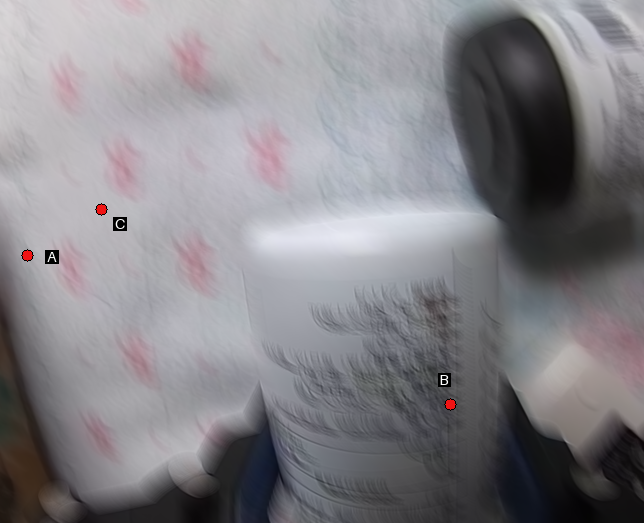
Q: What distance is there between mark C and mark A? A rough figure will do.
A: 4 cm
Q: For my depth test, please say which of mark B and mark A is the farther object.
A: Mark A
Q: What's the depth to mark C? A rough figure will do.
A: 15 cm
